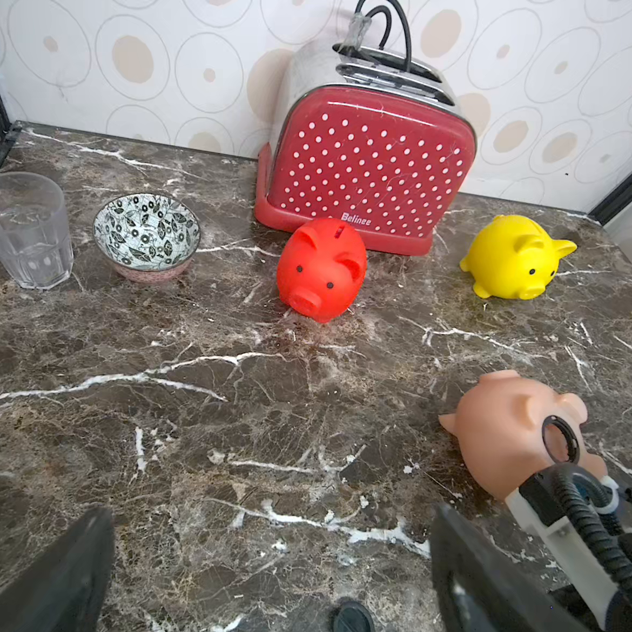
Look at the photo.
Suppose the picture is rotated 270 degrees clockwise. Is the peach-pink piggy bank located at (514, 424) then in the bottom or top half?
Top.
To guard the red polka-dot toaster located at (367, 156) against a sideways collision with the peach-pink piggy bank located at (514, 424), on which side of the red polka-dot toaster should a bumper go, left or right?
Right.
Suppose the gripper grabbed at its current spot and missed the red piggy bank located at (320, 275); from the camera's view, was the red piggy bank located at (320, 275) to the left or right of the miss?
Right.
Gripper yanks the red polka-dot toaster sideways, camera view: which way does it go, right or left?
Left.
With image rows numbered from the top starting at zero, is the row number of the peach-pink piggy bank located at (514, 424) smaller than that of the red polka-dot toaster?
No.
